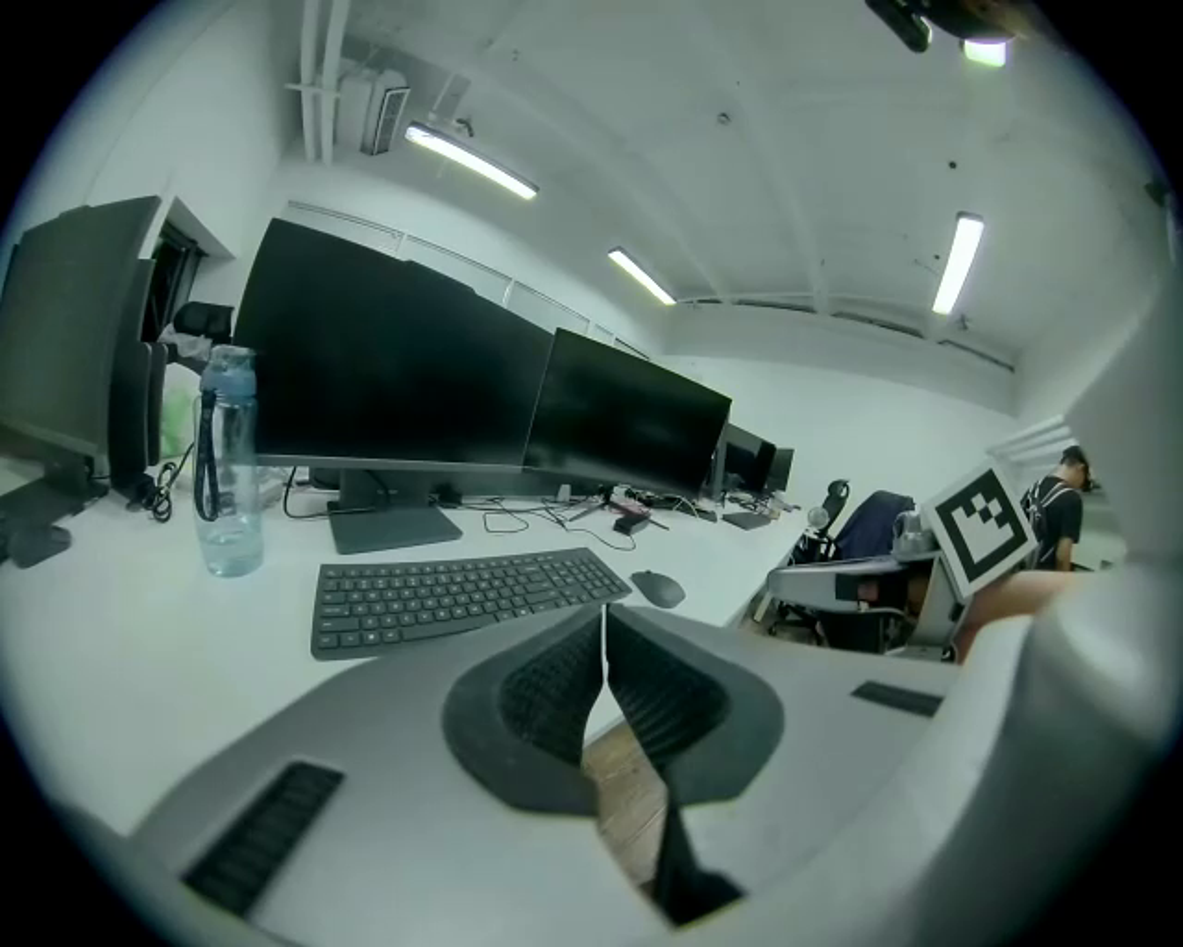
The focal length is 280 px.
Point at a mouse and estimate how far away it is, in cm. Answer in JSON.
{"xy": [662, 592], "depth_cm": 44.6}
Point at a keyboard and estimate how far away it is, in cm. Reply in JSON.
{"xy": [372, 609], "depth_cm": 22.9}
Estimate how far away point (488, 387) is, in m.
0.503
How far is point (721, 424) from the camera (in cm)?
88.4
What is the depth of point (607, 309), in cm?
359.2
